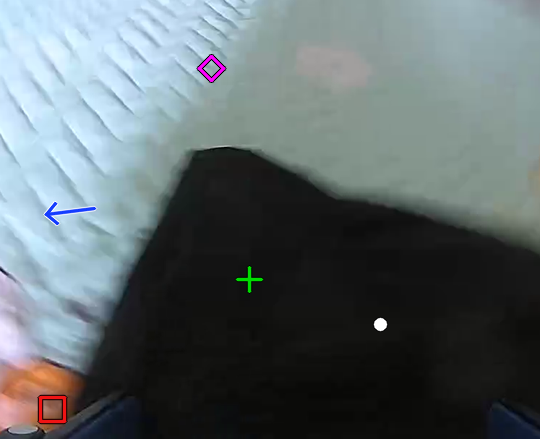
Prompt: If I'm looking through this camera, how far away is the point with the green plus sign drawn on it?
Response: Somewhere near 24.7 cm.

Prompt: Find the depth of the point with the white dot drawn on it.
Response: Its depth is about 24.2 cm.

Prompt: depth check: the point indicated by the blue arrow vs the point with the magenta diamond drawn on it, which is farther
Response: My answer is the point with the magenta diamond drawn on it.

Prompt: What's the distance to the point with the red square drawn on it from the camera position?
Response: About 19.2 cm from the camera.

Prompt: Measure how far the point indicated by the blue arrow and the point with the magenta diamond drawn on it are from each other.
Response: Best guess: 15.9 cm.

